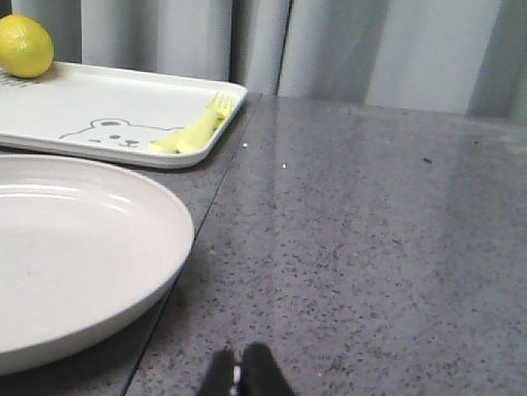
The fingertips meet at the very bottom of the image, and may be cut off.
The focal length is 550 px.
1. how much further forward from fingertips to the off-white plate @ (5, 263)
Use a full sentence.
Along the gripper's pointing direction, the off-white plate @ (5, 263) lies ahead of the fingertips by 16.3 centimeters.
2. Does the yellow fork @ (196, 128) lie on the left-hand or right-hand side of the gripper? Use a full sentence.
To bring the tool in line with the yellow fork @ (196, 128), nudge it left.
3. Measured only along the gripper's pointing direction, how far away from the fingertips is the yellow fork @ (196, 128)? Use a full sentence.
The approach depth from the fingertips to the yellow fork @ (196, 128) is about 37.8 centimeters.
4. How big is the sideways gap from the hand to the off-white plate @ (5, 263), and which way? Use a full sentence.
The horizontal offset in the image from the tool tip to the off-white plate @ (5, 263) is 12.3 centimeters to the left.
